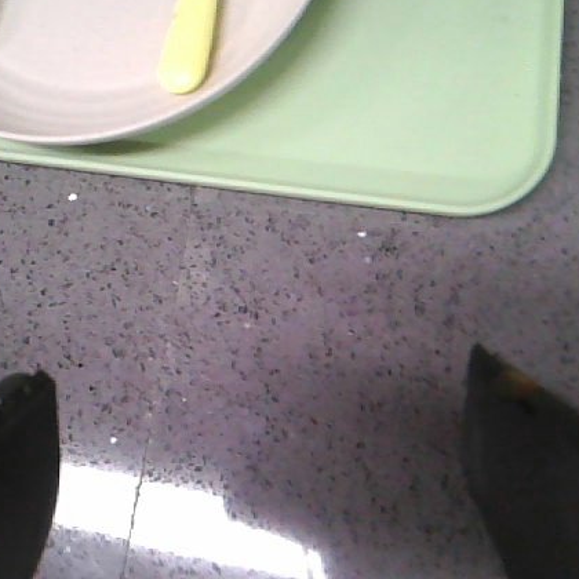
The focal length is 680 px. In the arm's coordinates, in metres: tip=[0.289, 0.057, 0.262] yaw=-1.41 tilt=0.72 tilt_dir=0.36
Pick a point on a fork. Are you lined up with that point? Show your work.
Fork: pixel (195, 3)
Spot straight below the gripper: (326, 449)
Error right in the image ≈ -0.047 m
Error up in the image ≈ 0.193 m
Image right, in the arm's axes = (cos(yaw), sin(yaw)) = (cos(-1.41), sin(-1.41)) = (0.160, -0.987)
Image up, in the arm's axes = (-sin(yaw), cos(yaw)) = (0.987, 0.160)
Move = error right * image right + error up * image up = -0.047 * (0.160, -0.987) + 0.193 * (0.987, 0.160) = (0.183, 0.077) m
New position = tip + move = (0.289, 0.057) + (0.183, 0.077) = (0.472, 0.134) m
Length of the move = sqrt(0.183^2 + 0.077^2) = 0.199 m
Lined up (within 0.02 m)? 0.199 >= 0.02, so no
